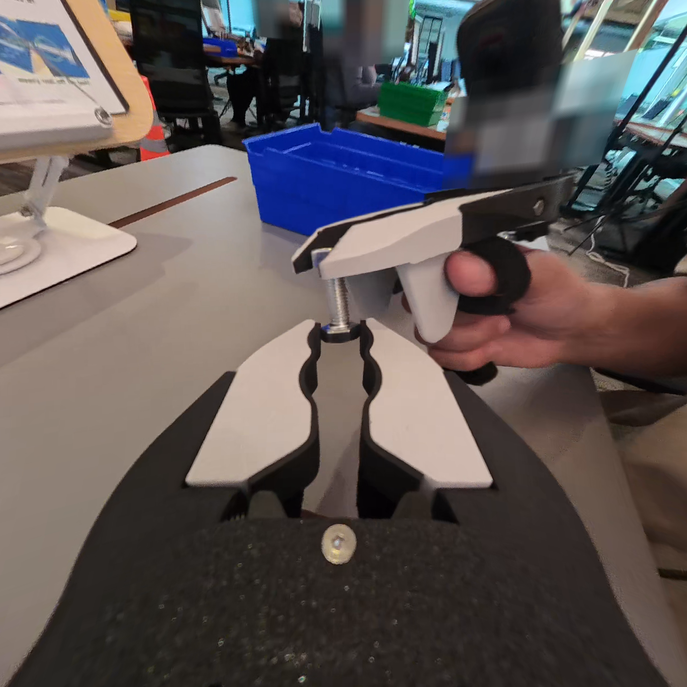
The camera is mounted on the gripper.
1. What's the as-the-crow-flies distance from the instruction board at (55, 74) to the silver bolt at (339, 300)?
32.9cm
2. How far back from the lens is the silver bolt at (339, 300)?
12.4cm
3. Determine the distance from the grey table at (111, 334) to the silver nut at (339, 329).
23.9cm
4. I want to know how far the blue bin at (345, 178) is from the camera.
33.9cm
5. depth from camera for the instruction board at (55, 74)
23.6cm
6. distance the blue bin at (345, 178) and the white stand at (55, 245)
33.6cm
